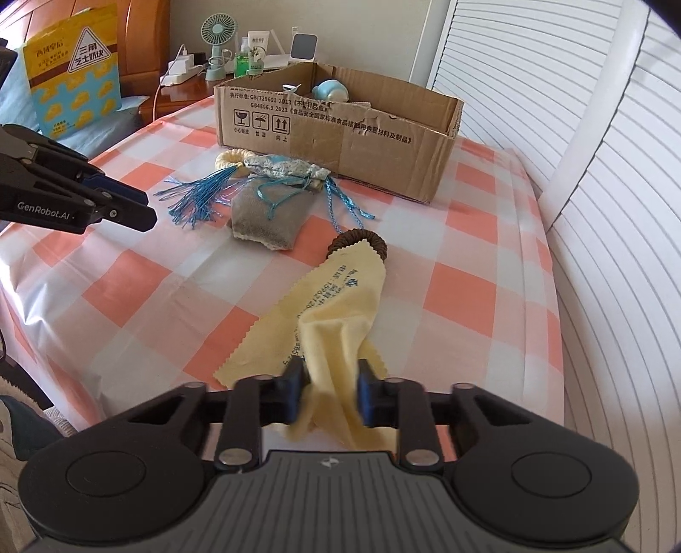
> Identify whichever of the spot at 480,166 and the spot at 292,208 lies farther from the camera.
the spot at 480,166
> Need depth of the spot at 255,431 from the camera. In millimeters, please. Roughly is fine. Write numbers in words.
seventy millimetres
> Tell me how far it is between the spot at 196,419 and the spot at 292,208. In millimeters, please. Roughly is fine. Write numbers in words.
two hundred millimetres
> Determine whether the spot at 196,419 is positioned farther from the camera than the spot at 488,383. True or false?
false
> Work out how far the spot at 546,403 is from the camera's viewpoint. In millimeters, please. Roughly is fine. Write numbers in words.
one hundred seventy-three millimetres
